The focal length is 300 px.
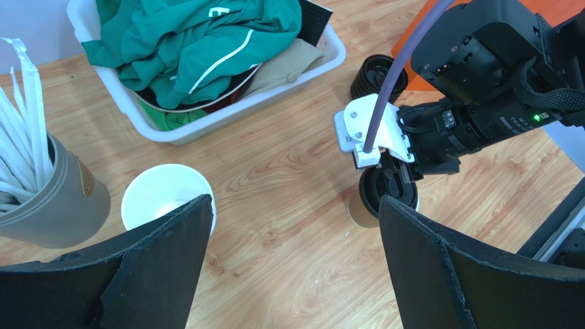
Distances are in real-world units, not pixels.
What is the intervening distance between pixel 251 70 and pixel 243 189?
0.601 ft

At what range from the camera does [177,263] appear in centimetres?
10.5

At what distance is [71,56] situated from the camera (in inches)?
19.21

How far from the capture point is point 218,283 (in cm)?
41.3

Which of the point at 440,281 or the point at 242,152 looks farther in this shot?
the point at 242,152

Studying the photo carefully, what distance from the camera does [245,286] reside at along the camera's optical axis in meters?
0.42

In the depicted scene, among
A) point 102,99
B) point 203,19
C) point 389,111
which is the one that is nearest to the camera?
point 389,111

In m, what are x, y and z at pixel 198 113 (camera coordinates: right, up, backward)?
(-0.139, 0.077, -0.419)

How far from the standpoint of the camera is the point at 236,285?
0.42 m

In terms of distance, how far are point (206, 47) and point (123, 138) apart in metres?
0.21

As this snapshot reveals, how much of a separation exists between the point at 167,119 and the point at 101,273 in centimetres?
41.0

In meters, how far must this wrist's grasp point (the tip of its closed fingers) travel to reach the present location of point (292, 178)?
0.35

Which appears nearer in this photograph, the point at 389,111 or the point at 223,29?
the point at 389,111

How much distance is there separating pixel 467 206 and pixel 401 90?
257 mm

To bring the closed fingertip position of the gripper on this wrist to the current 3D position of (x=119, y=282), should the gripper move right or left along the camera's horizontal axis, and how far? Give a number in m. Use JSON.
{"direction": "left", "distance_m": 0.043}

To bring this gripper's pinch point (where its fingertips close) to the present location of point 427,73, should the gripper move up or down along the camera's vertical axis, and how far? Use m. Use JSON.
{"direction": "up", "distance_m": 0.088}

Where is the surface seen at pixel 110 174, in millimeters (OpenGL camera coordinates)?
(-274, -11, -434)

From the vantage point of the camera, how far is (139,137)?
465 mm

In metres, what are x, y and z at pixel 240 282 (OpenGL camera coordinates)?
(-0.080, -0.164, -0.420)

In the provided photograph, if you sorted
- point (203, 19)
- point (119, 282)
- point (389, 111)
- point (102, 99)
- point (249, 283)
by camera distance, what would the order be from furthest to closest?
point (102, 99) > point (249, 283) > point (203, 19) > point (389, 111) > point (119, 282)

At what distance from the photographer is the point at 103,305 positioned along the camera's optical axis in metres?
0.07

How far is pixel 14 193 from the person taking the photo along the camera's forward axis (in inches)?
12.16

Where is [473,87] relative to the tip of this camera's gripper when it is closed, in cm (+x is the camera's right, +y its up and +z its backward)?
(13.2, 7.8, -6.9)

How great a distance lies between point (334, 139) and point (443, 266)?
18.66 inches

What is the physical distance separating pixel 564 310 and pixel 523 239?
0.66 meters

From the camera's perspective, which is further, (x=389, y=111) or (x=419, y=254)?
(x=389, y=111)

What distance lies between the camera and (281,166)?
50.5 cm
